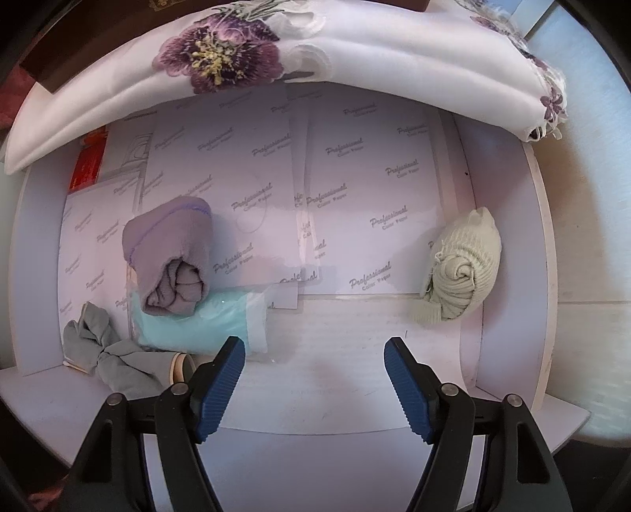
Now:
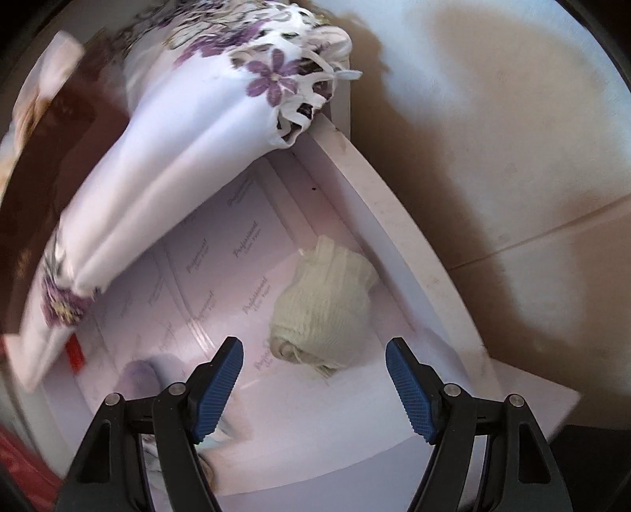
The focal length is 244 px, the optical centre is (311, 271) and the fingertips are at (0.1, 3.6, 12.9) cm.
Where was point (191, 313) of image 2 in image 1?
[307, 190]
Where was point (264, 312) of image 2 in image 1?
[396, 238]
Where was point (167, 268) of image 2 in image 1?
[302, 135]
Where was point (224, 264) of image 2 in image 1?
[371, 171]
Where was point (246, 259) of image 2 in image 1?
[395, 182]
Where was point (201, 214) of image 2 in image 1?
[368, 117]
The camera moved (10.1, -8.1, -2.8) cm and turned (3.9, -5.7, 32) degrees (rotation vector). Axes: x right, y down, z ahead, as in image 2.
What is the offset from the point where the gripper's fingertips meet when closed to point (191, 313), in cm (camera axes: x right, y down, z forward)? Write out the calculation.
Match in image 1: (307, 190)
Lens distortion: too large to triangulate
Estimated depth ≈ 20.0 cm
Right of the camera ≈ -11.0 cm
Down from the camera ≈ 3.8 cm
Offset = (right, down, depth) - fingertips = (-11.0, 3.8, 20.0) - (0.1, 3.6, 12.9) = (-11.1, 0.2, 7.1) cm
Is that point where the fingertips would close? no
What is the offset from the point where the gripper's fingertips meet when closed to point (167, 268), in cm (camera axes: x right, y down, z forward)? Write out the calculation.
Match in image 1: (302, 135)
Lens distortion: too large to triangulate
Estimated depth ≈ 21.1 cm
Right of the camera ≈ -14.3 cm
Down from the camera ≈ -0.2 cm
Offset = (right, down, depth) - fingertips = (-14.3, -0.2, 21.1) - (0.1, 3.6, 12.9) = (-14.4, -3.8, 8.2) cm
Is that point where the fingertips would close? no
